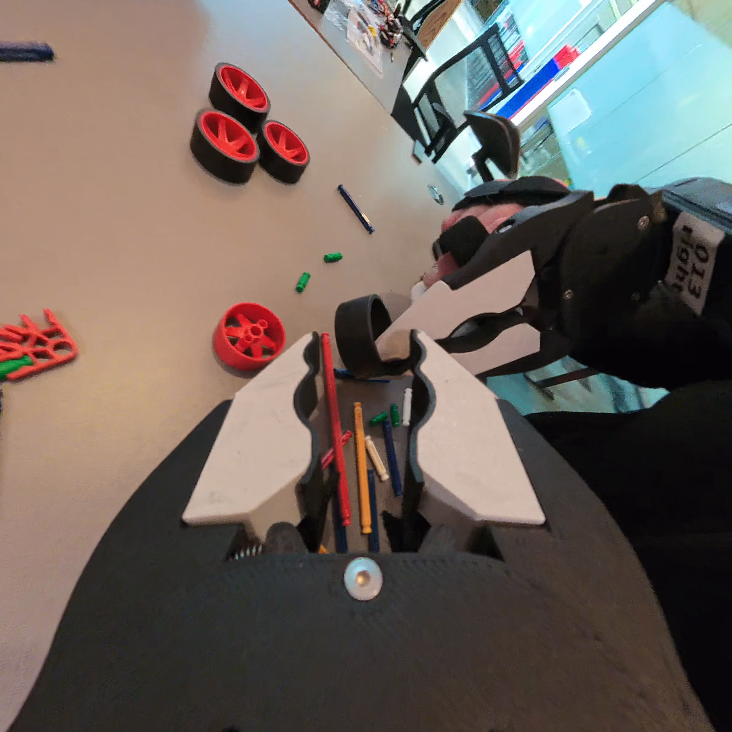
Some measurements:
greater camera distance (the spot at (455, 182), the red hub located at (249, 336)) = the spot at (455, 182)
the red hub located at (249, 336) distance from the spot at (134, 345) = 5.5 centimetres
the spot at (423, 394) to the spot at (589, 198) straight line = 12.3 centimetres
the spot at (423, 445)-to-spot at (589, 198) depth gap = 5.9 centimetres
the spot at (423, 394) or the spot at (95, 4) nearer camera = the spot at (423, 394)
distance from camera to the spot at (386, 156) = 39.9 centimetres
